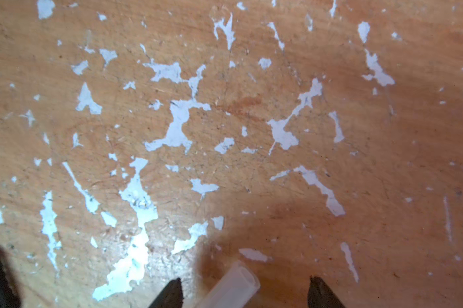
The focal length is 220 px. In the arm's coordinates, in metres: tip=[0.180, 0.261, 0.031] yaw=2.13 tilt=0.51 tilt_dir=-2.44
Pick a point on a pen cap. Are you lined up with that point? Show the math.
Pen cap: pixel (221, 305)
Where the gripper would land: (245, 277)
Offset right in the picture ~ -0.011 m
Offset up in the picture ~ -0.011 m
Picture right, in the arm's axes = (cos(yaw), sin(yaw)) = (cos(2.13), sin(2.13)) = (-0.531, 0.848)
Picture up, in the arm's axes = (-sin(yaw), cos(yaw)) = (-0.848, -0.531)
Move = offset right * picture right + offset up * picture up = -0.011 * (-0.531, 0.848) + (-0.011) * (-0.848, -0.531) = (0.015, -0.003) m
Goal = tip + move = (0.180, 0.261) + (0.015, -0.003) = (0.195, 0.258) m
Distance to move = sqrt(0.015**2 + (-0.003)**2) = 0.015 m
Lined up (within 0.02 m)? 0.015 < 0.02, so yes
